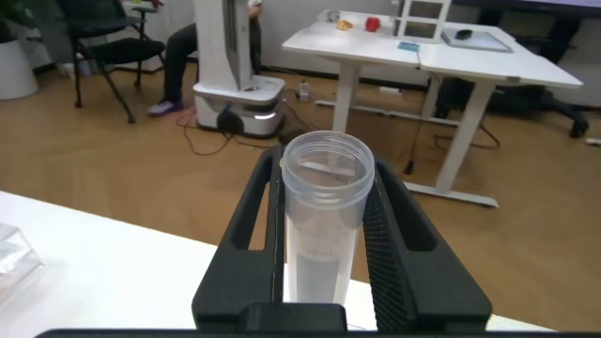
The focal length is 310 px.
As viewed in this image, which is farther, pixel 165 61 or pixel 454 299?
pixel 165 61

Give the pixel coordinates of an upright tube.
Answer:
[323, 221]

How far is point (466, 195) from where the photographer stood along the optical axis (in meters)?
1.638

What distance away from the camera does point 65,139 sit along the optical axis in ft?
6.477

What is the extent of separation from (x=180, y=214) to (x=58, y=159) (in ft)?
3.131

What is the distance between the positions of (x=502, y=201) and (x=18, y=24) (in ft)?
11.974

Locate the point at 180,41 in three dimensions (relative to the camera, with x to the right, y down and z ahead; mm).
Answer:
(-821, -911, 2120)

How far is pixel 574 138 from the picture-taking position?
2312 mm

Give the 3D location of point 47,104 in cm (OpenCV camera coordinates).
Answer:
(-196.6, -52.8, 236.4)

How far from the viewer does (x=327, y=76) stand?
315.6 cm

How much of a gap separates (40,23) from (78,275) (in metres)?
3.298

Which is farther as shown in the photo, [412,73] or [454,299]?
[412,73]

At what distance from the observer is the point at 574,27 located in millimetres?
2204

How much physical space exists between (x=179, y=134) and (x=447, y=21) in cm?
226.4

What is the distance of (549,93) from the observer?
100.05 inches

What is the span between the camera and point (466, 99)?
101.96 inches

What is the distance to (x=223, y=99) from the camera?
1.971 m
